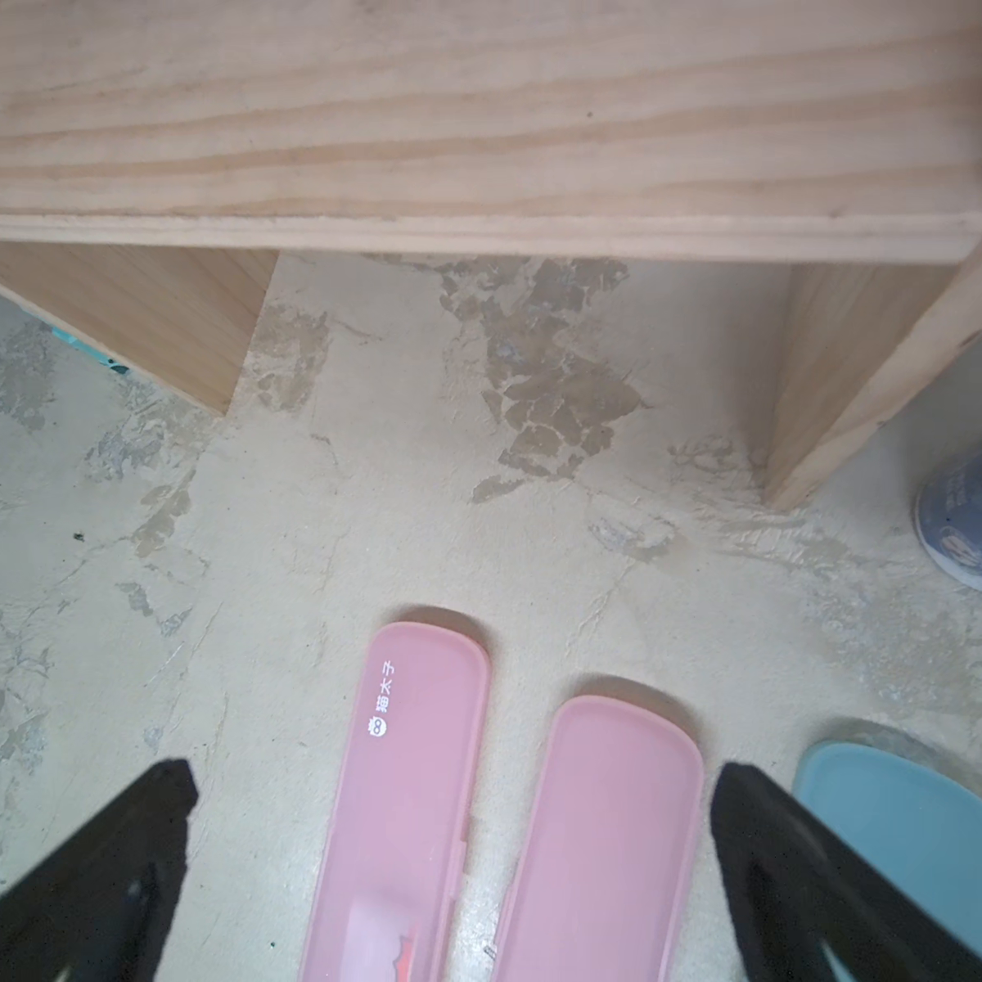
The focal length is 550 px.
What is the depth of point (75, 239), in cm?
21.0
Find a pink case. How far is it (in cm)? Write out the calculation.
Pixel: (408, 765)
Opposite edges: (337, 797), (465, 823)
Apparent size = √((465 - 337)² + (823 - 797)²) = 131 px
Real size ≈ 7.4 cm
Depth = focal length · real size / apparent size = 550 · 7.4 / 131 = 31.1 cm
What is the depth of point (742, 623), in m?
0.290
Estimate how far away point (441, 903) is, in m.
0.284
